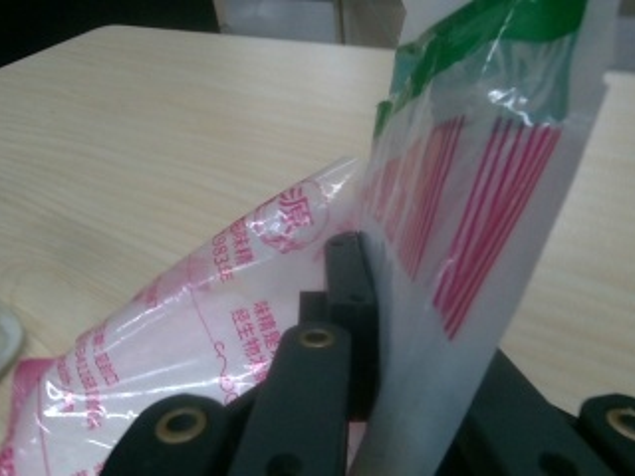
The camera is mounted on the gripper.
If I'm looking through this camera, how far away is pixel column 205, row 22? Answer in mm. 1241
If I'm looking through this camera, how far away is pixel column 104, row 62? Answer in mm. 472
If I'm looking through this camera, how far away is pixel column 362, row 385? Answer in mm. 77
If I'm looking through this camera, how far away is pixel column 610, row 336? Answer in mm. 167
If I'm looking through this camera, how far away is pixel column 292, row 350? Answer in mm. 70
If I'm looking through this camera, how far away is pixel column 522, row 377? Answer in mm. 64
